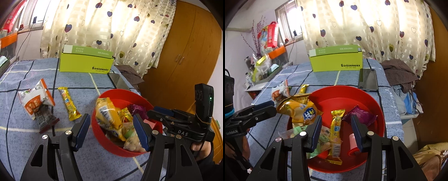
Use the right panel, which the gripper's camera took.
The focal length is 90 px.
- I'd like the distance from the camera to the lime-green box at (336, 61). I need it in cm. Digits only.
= 39.7
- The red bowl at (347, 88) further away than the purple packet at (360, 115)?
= yes
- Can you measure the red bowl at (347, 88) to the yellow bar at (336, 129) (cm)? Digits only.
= 11.8
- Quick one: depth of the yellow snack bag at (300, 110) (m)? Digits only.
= 0.163
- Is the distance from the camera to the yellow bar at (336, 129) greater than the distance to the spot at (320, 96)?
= no
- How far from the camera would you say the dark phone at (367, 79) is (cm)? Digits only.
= 32.6
